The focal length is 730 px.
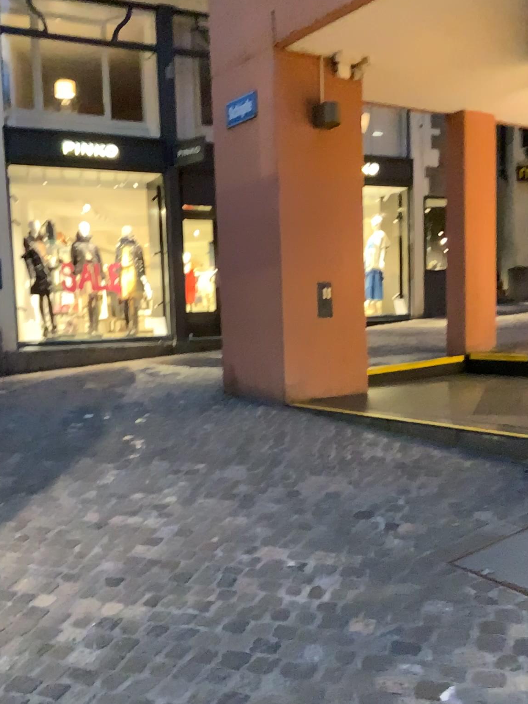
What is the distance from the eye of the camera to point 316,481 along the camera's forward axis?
4027 millimetres

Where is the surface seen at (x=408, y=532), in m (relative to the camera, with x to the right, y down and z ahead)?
(0.64, 0.80, 3.23)

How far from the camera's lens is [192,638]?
2471 mm

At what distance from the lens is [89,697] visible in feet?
7.15

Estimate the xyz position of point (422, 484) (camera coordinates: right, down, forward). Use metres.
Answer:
(0.84, 0.70, 3.84)

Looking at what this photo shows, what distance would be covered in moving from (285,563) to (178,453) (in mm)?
1849

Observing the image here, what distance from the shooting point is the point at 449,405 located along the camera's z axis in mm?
4843

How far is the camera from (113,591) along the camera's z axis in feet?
9.41

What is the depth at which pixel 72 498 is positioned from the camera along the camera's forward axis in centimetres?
400

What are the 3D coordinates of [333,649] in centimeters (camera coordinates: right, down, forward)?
(23, 96, 235)

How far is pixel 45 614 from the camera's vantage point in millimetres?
2709

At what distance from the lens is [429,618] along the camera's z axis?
249 cm

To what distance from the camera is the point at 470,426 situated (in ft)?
14.6

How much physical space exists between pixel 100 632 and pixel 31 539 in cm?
104

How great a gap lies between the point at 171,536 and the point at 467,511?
4.56 feet
